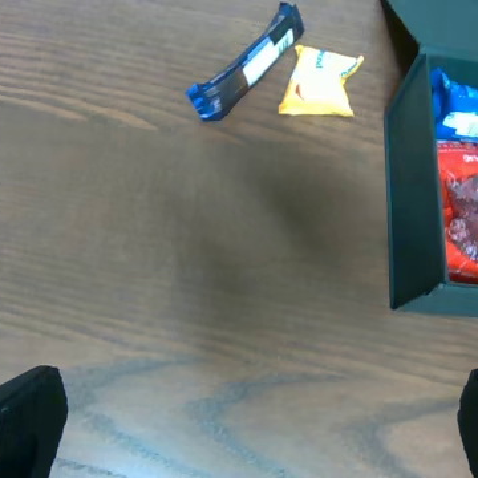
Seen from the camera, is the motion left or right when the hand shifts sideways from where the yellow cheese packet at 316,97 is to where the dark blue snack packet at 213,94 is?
left
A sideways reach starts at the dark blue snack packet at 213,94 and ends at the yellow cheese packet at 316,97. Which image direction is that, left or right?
right
